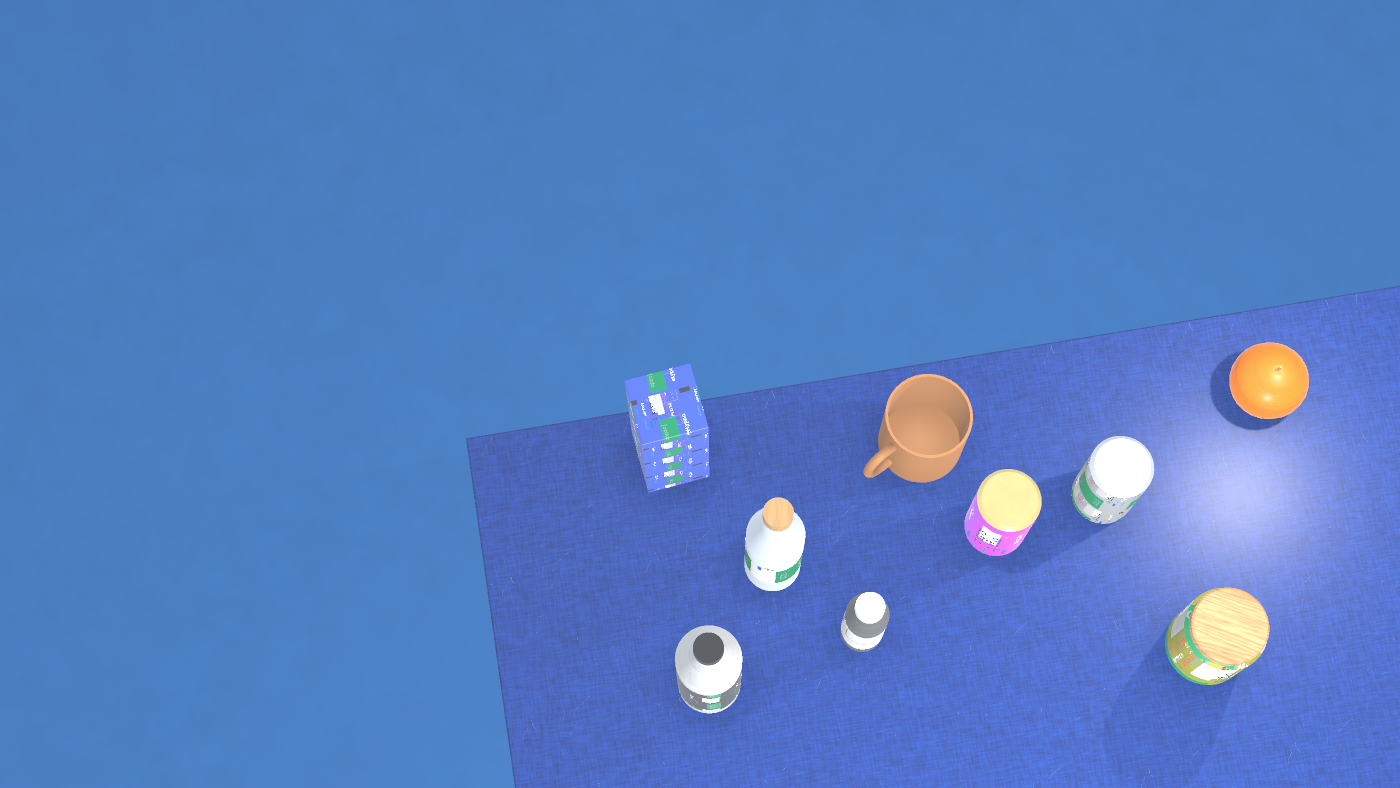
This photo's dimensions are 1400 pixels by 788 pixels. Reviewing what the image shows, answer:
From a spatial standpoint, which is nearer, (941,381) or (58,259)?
(941,381)

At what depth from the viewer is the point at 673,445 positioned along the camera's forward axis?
2.074m

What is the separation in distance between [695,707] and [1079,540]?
45.1 cm

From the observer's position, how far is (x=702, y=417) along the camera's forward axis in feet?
6.727

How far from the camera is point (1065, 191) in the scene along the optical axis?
10.832 ft

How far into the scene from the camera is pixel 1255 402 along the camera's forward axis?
219.2cm

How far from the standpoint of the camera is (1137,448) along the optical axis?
2110 mm

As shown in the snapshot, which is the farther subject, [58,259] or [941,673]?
[58,259]

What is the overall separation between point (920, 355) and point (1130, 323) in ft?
1.103

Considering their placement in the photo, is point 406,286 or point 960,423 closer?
point 960,423

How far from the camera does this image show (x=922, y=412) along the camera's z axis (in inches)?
88.43

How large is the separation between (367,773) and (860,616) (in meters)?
1.233

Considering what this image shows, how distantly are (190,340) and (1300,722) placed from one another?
185.1 cm

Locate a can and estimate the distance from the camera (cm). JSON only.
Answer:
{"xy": [1112, 479], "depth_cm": 210.0}

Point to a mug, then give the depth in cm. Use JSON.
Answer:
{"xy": [922, 429], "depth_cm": 224.0}

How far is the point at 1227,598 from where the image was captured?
206.6 cm

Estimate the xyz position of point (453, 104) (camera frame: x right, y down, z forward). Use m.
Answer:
(-0.403, -0.473, 3.355)

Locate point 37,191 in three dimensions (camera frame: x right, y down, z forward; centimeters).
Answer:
(-107.0, -32.7, 331.6)

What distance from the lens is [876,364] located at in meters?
3.219
